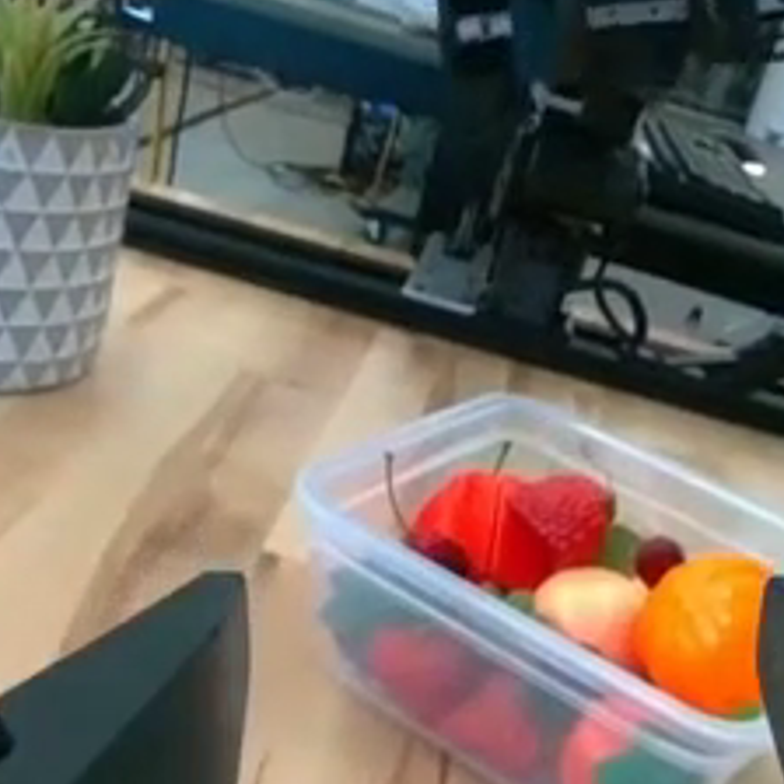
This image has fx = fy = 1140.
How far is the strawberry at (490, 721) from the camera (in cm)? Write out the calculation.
Actual size ~ 2.5 cm
Edge pixels: (465, 696), (534, 765)
Size in the image = sqrt((534 - 465)**2 + (765 - 696)**2) = 98 px
Depth = focal length * actual size / size in the image = 1140 * 2.5 / 98 = 29.1 cm
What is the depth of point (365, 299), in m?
0.610
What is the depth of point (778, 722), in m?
0.100
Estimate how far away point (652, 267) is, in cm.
75.4
